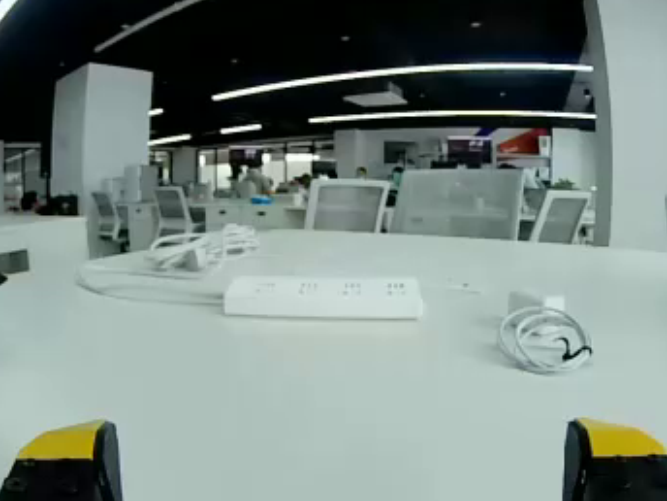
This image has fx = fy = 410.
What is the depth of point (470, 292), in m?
0.523
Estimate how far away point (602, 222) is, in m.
2.376
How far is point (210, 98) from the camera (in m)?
4.793
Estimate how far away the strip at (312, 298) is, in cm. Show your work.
Real size ~ 20.1 cm
Edge pixels: (223, 298), (421, 298)
Apparent size = 421 - 223 = 198 px
Distance from the camera = focal length * real size / apparent size = 410 * 20.1 / 198 = 41.6 cm
